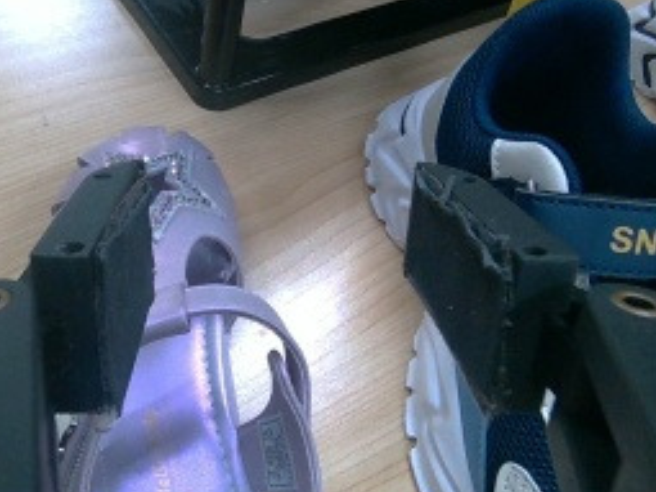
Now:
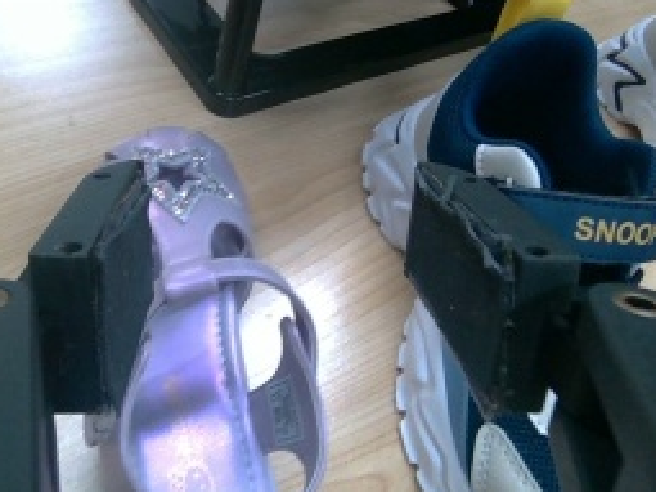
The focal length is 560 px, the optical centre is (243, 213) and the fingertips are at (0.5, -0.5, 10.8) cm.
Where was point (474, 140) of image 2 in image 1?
[489, 134]
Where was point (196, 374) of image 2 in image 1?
[180, 407]
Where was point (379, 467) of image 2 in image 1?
out of view
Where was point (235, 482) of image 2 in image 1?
out of view
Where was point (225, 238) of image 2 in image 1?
[210, 251]
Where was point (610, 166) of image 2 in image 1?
[651, 162]
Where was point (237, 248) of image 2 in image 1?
[226, 261]
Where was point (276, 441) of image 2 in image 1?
[268, 485]
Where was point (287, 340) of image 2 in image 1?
[276, 377]
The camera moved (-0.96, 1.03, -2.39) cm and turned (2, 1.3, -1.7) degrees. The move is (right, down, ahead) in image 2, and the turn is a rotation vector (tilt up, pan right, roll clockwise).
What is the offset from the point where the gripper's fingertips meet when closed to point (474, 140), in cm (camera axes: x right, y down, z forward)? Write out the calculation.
In image 1: (489, 134)
Lens distortion: small
Without the rotation = (489, 134) rotated by (-2, -1.3, 1.7) degrees = (475, 162)
Parallax in y = 162 - 140 = 22 px
Pixels from centre = 162 - 213 = -51 px
Depth = (focal length * move down - pixels from centre * move ahead) / parallax = (560 * 1.03 - (-51) * (-2.39)) / 22 = (576.8 - 121.89) / 22 = 454.91 / 22 = 20.7 cm
Right of the camera = (x - centre x) * depth / focal length = (474 - 243) * 20.7 / 560 = 8.5 cm
Down from the camera = (y - centre y) * depth / focal length = (140 - 213) * 20.7 / 560 = -2.7 cm
From the fingertips = (right, down, depth) - fingertips = (8.5, -2.7, 20.7) - (0.5, -0.5, 10.8) = (8.0, -2.2, 9.9) cm
Between the fingers? no
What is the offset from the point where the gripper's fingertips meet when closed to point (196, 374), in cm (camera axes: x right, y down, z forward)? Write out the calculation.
In image 1: (180, 407)
Lens distortion: small
Without the rotation = (180, 407) rotated by (-2, -1.3, 1.7) degrees = (160, 428)
Parallax in y = 428 - 374 = 54 px
Pixels from centre = 428 - 213 = 215 px
Depth = (focal length * move down - pixels from centre * move ahead) / parallax = (560 * 1.03 - 215 * (-2.39)) / 54 = (576.8 - (-513.85)) / 54 = 1090.65 / 54 = 20.2 cm
Right of the camera = (x - centre x) * depth / focal length = (196 - 243) * 20.2 / 560 = -1.7 cm
Down from the camera = (y - centre y) * depth / focal length = (374 - 213) * 20.2 / 560 = 5.8 cm
From the fingertips = (right, down, depth) - fingertips = (-1.7, 5.8, 20.2) - (0.5, -0.5, 10.8) = (-2.2, 6.3, 9.4) cm
Between the fingers? no
